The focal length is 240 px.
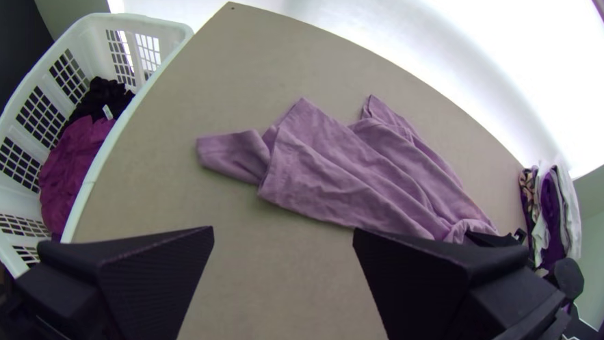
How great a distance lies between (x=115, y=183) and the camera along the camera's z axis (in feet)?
0.749

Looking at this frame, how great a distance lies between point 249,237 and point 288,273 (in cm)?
6.3

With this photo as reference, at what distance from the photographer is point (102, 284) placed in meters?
0.034

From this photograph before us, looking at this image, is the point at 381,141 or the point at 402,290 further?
the point at 381,141

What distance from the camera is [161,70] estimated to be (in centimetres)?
29.9

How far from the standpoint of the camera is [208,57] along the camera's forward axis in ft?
1.074

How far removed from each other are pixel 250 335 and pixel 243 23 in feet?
1.627

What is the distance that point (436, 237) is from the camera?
305 mm

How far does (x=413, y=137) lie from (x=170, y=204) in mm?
376

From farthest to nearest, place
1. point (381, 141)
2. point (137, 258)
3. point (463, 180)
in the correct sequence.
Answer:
1. point (463, 180)
2. point (381, 141)
3. point (137, 258)

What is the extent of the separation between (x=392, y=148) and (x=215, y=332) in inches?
13.39

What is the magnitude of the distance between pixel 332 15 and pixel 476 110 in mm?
489

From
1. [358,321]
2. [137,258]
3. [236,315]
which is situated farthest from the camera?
[358,321]

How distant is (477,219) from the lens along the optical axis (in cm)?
33.5

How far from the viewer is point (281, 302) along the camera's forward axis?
0.788ft

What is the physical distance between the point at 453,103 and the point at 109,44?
875 millimetres

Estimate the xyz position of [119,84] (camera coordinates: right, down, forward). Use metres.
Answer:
(-0.518, -0.252, 0.494)

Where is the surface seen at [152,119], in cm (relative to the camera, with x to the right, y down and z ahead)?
(-20.2, -7.0, 26.9)

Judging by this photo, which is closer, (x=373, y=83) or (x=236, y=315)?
(x=236, y=315)

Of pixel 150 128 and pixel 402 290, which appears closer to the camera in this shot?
pixel 402 290

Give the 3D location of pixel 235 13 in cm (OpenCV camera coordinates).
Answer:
(-12.5, -31.4, 38.2)

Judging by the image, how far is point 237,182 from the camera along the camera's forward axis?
0.274 m

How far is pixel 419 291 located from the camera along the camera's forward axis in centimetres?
6.0
